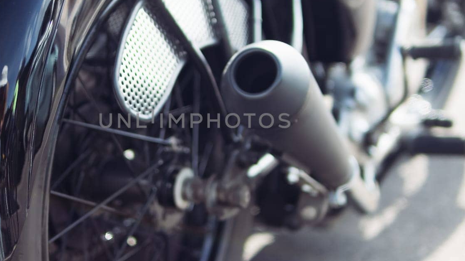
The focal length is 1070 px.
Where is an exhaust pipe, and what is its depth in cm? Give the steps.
Location: (288, 109)
Endpoints: (239, 50), (347, 184)
Size in the image = √((347 − 239)² + (184 − 50)²) = 172 px
Actual size ≈ 19.5 cm
Depth = focal length × actual size / size in the image = 1070 × 19.5 / 172 = 121.3 cm
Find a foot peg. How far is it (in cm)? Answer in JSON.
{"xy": [438, 145], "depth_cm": 190.5}
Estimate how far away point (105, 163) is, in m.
1.35
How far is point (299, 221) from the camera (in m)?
1.53
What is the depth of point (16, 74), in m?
1.08
